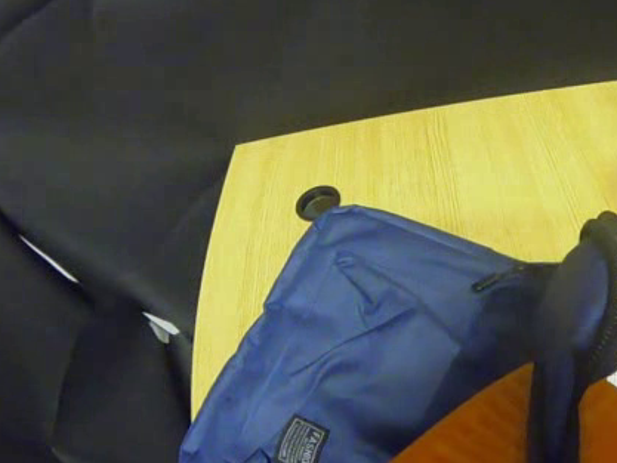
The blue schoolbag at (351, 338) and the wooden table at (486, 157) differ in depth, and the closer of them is the blue schoolbag.
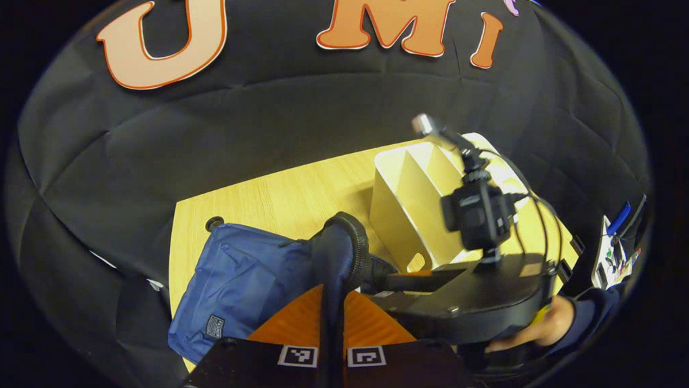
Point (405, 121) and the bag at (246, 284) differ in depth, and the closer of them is the bag at (246, 284).
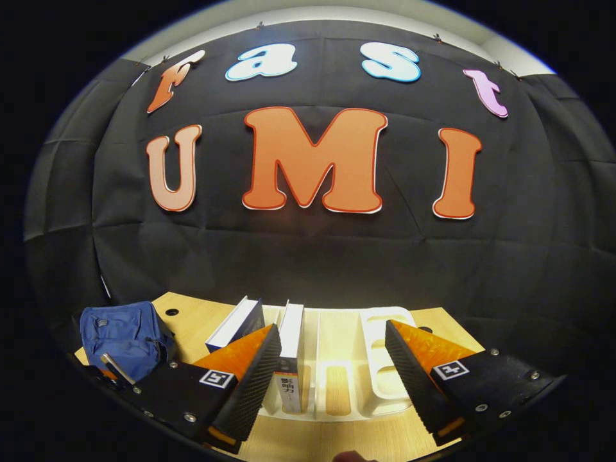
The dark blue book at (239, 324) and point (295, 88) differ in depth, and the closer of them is the dark blue book at (239, 324).
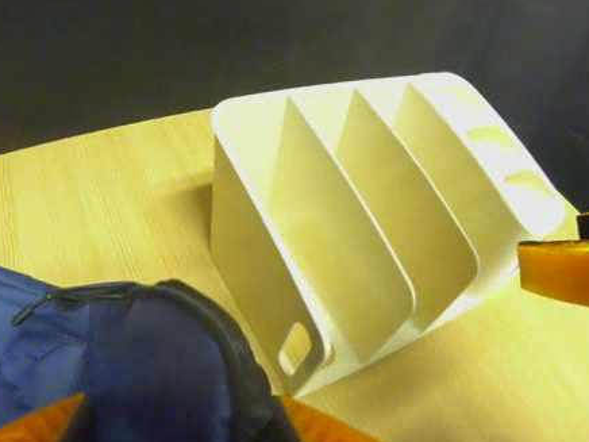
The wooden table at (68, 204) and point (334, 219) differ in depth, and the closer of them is point (334, 219).
